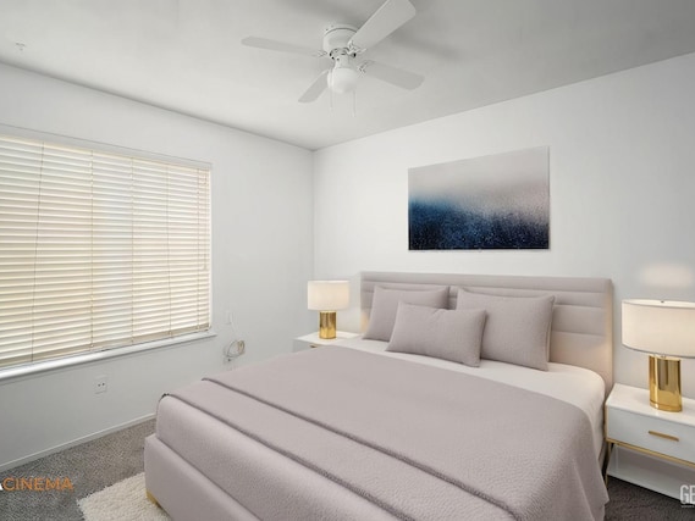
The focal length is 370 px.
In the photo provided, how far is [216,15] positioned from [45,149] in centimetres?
157

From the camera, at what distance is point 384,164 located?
3.67 metres

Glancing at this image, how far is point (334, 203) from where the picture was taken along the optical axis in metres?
4.11

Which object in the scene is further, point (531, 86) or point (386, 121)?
point (386, 121)

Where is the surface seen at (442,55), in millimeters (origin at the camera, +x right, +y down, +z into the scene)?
(568, -1229, 2217)

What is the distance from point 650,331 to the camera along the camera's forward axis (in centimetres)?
205

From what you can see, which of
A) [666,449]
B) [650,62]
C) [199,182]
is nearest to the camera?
[666,449]

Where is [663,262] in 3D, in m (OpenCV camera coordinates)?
(1.96, 0.01, 2.34)

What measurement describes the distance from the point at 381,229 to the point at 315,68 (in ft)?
5.66

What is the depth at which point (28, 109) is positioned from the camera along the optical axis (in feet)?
7.60

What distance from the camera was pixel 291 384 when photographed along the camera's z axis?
2.03 meters

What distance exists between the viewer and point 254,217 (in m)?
3.69

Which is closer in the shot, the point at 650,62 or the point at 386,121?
the point at 650,62

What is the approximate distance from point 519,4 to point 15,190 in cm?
308

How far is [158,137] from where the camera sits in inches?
116

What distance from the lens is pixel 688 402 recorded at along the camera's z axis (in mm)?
2194

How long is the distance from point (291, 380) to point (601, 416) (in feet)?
5.94

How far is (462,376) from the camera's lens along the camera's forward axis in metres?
2.17

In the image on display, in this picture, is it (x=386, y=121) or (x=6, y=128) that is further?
(x=386, y=121)

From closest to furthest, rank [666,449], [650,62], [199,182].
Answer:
[666,449]
[650,62]
[199,182]

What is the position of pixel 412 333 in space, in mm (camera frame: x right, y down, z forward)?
(469, 534, 2691)

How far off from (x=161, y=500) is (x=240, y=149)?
2883 mm

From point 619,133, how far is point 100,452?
4090 millimetres
